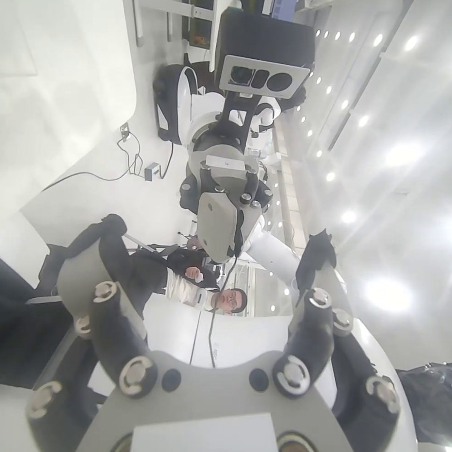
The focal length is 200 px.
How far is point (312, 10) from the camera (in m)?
5.123
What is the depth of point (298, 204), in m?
5.987
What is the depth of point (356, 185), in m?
4.520
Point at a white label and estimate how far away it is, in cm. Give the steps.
Position in the image: (238, 446)
Opposite edges: (131, 445), (276, 445)
Size in the image = 276 − 131 = 145 px
True size ≈ 3.3 cm
Depth = focal length × true size / size in the image = 200 × 3.3 / 145 = 4.6 cm
